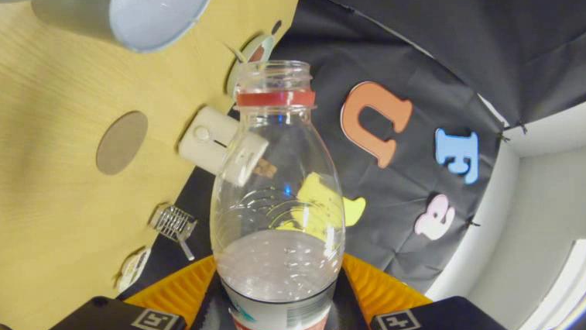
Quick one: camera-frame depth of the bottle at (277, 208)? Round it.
The camera sees the bottle at (277, 208) at a depth of 10 cm.
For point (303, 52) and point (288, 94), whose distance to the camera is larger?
Of point (303, 52) and point (288, 94), the one farther from the camera is point (303, 52).
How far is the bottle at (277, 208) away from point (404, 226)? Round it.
The real-world distance between the bottle at (277, 208) and point (404, 226) is approximately 110 cm.
